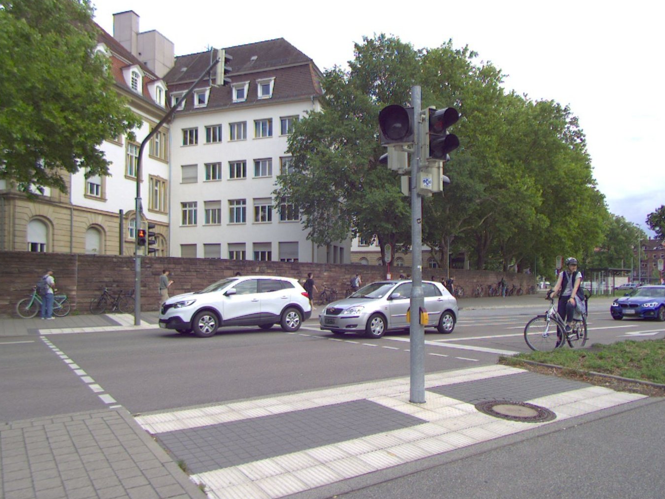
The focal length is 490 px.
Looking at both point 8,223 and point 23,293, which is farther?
point 8,223

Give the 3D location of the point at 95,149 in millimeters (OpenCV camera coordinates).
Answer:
(-8248, -3342, 16606)

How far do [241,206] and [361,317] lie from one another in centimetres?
3204

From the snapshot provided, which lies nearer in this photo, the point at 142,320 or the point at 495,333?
the point at 495,333

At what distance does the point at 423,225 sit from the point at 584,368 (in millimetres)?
23005

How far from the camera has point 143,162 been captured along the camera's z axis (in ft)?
129

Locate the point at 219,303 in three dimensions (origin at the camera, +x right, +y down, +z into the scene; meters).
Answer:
(-3.03, 1.39, 12.80)

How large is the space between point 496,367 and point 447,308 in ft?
21.3

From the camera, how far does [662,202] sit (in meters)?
65.1

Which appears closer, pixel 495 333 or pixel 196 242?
pixel 495 333

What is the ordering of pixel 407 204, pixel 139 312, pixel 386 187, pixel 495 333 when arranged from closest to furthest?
pixel 407 204
pixel 495 333
pixel 139 312
pixel 386 187

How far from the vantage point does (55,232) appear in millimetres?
30437

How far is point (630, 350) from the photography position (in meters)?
8.69

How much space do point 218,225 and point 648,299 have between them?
30.1m

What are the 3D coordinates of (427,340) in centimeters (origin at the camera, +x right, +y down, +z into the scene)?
(207, 193, 1073)

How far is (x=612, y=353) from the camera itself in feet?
27.0

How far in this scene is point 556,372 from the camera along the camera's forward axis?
712 cm

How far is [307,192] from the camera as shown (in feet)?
91.9

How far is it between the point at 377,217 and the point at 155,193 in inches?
905

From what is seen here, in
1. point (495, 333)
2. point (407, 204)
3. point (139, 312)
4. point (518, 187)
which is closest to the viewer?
point (407, 204)

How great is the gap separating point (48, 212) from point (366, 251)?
5525cm

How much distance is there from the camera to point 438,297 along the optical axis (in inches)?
533

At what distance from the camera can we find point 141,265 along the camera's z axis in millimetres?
19931
